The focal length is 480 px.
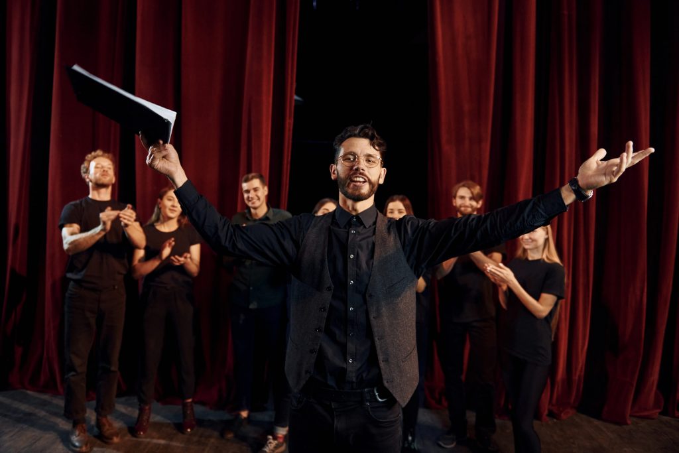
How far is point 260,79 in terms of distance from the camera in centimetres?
346

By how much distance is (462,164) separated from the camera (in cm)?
349

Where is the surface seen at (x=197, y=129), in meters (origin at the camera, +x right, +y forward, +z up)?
(-1.04, 3.54, 0.71)

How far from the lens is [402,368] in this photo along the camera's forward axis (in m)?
1.48

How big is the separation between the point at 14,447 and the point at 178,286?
4.09 ft

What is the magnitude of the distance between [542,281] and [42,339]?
11.6 feet

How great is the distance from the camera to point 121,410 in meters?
3.27

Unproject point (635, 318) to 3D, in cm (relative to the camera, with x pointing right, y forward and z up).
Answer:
(210, 343, -65)

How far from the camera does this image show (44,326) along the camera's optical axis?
144 inches

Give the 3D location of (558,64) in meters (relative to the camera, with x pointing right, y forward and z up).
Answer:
(1.57, 3.46, 1.17)

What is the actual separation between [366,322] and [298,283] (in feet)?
0.84

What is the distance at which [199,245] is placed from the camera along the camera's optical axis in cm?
325

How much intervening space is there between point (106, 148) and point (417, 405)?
283cm

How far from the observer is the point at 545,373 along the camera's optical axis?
2.45 meters

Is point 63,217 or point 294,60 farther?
point 294,60

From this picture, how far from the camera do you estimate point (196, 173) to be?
3543 millimetres

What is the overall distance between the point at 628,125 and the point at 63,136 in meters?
4.10

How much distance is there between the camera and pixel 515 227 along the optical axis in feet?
4.40

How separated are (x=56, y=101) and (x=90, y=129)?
0.93 feet

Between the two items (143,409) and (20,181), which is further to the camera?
(20,181)
